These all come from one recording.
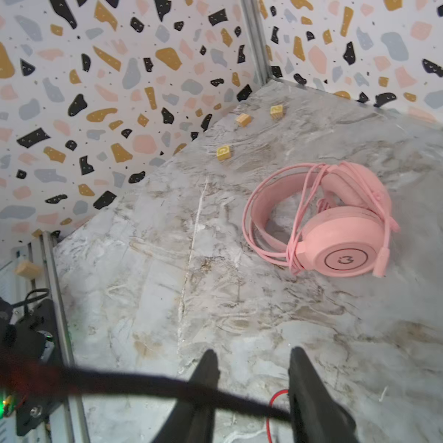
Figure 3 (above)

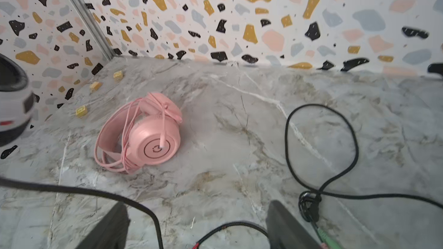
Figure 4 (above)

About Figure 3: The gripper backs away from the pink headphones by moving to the left.
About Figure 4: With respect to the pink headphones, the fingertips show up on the right side of the frame.
